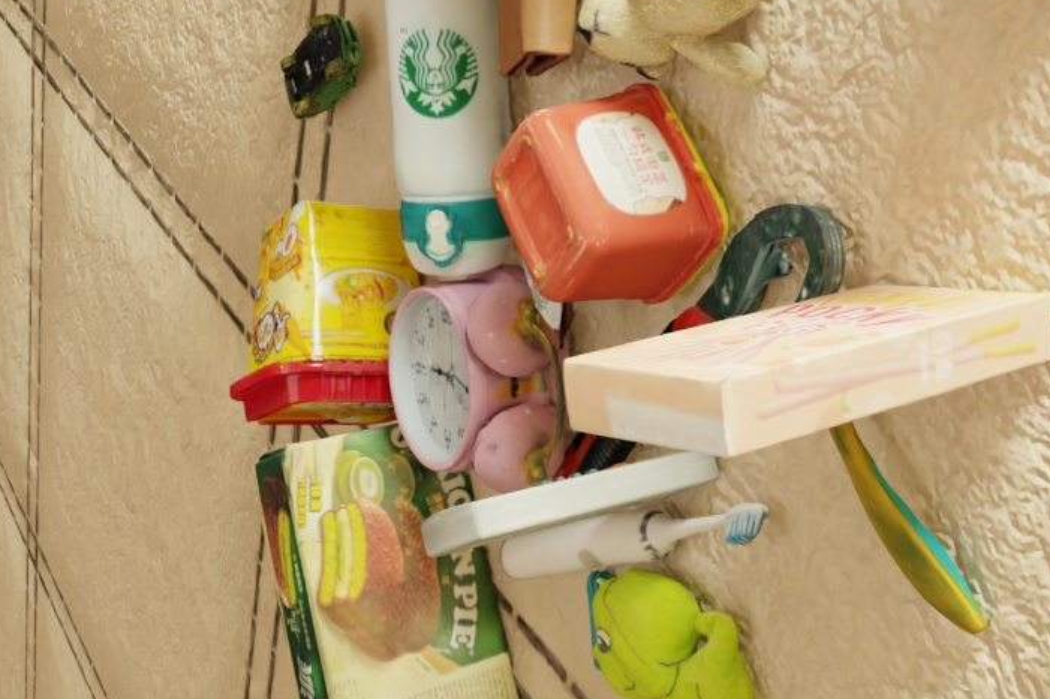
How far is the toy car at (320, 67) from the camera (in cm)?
90.6
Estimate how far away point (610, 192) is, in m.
0.59
